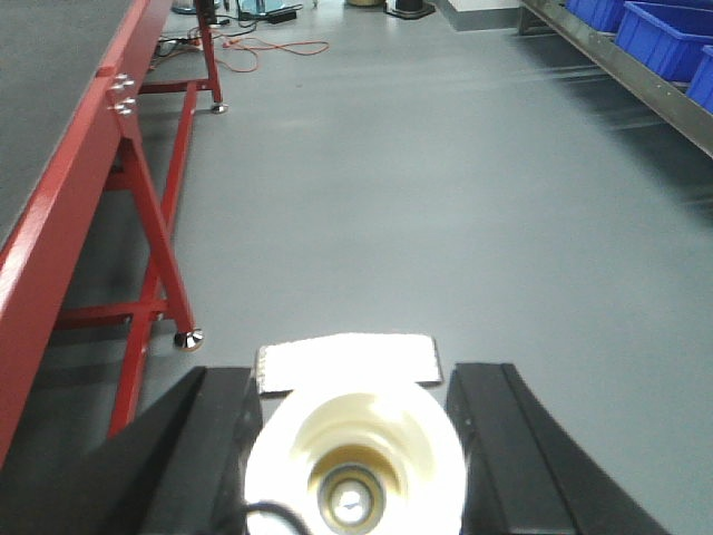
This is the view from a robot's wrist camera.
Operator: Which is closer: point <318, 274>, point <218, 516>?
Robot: Point <218, 516> is closer to the camera.
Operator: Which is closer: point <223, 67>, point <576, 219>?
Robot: Point <576, 219> is closer to the camera.
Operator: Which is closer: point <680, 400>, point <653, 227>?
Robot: Point <680, 400> is closer to the camera.
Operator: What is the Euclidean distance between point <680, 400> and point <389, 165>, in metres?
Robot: Best guess: 1.21m.
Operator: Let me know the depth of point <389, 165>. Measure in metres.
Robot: Somewhere near 2.13m.
